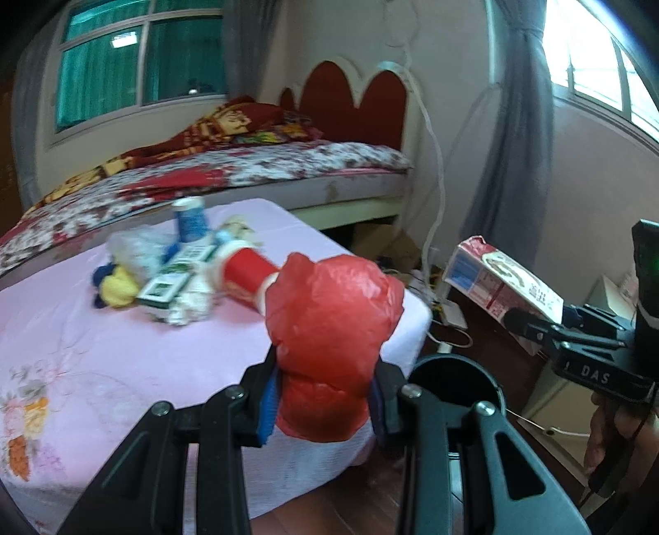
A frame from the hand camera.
the spot at pixel 471,88 or the spot at pixel 380,399 farther away: the spot at pixel 471,88
the crumpled red plastic bag at 333,317 camera distance: 88 mm
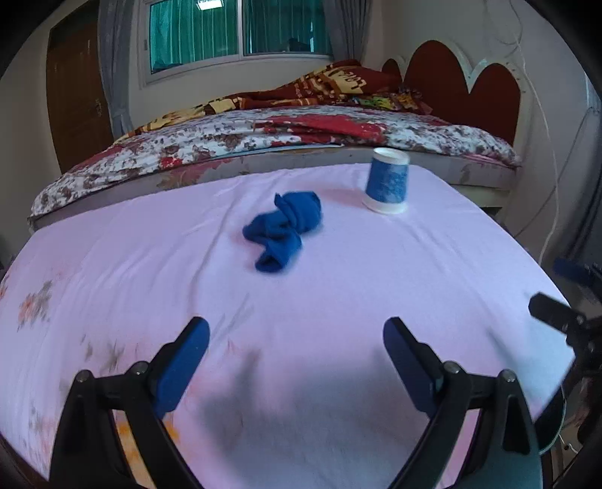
the spot at pixel 270,444 or the inverted paper cup at 387,184 farther away: the inverted paper cup at 387,184
the spot at pixel 356,91 camera distance: 1049 mm
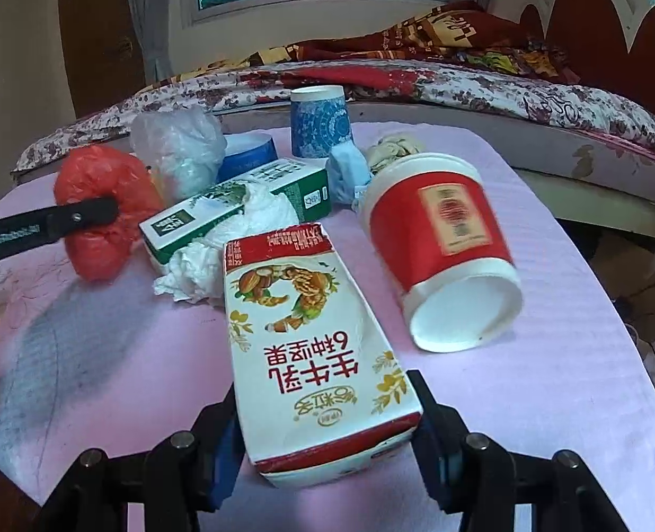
the blue patterned cup at 318,121 or the spot at pixel 183,274 farther away: the blue patterned cup at 318,121
the spot at pixel 134,361 camera distance: 150 mm
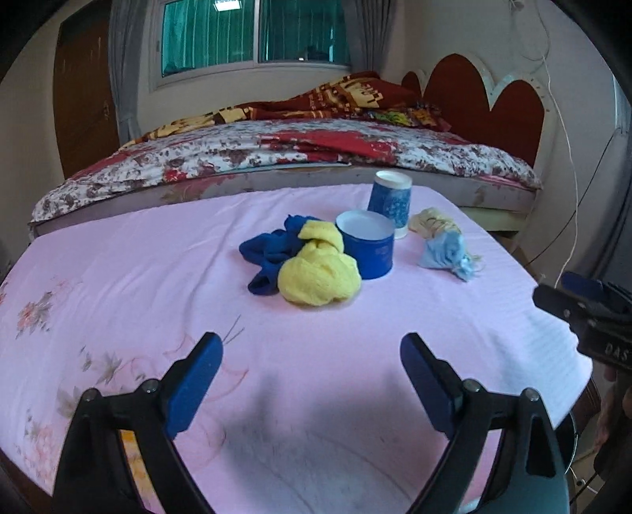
the spot at pixel 312,286 or the low tub at 367,243 farther away: the low tub at 367,243
the wad at 446,245 camera distance: 250 mm
